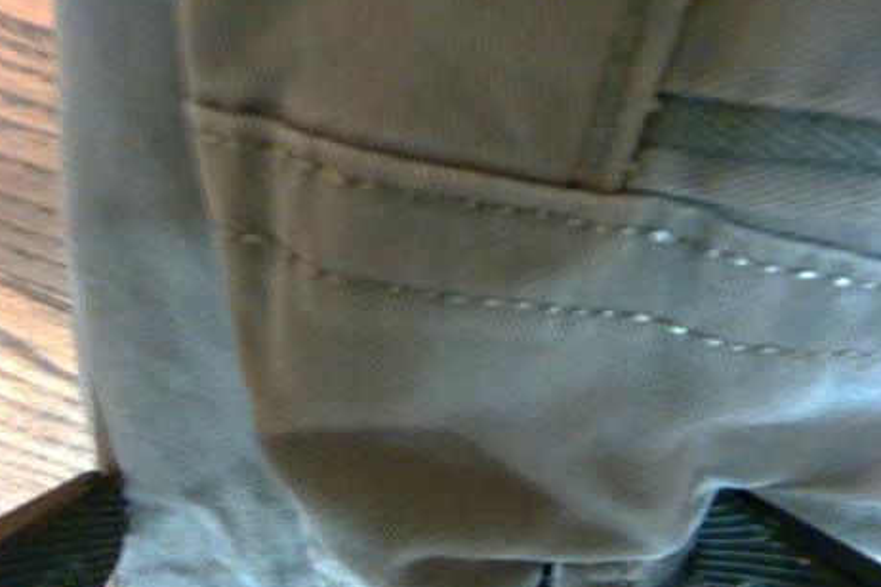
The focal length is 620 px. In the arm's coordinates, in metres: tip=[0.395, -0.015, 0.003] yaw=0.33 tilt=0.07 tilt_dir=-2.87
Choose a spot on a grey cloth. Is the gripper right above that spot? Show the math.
Grey cloth: at (487, 315)
Going straight down, the gripper lands at: (410, 508)
Offset right in the image ≈ 0.011 m
Offset up in the image ≈ 0.034 m
Image right, in the arm's axes = (cos(yaw), sin(yaw)) = (cos(0.33), sin(0.33)) = (0.946, 0.324)
Image up, in the arm's axes = (-sin(yaw), cos(yaw)) = (-0.324, 0.946)
Move = offset right * image right + offset up * image up = 0.011 * (0.946, 0.324) + 0.034 * (-0.324, 0.946) = (-0.001, 0.036) m
Goal = tip + move = (0.395, -0.015) + (-0.001, 0.036) = (0.394, 0.021) m
Distance to move = sqrt((-0.001)^2 + 0.036^2) = 0.036 m
Lined up (within 0.02 m)? 0.036 >= 0.02, so no
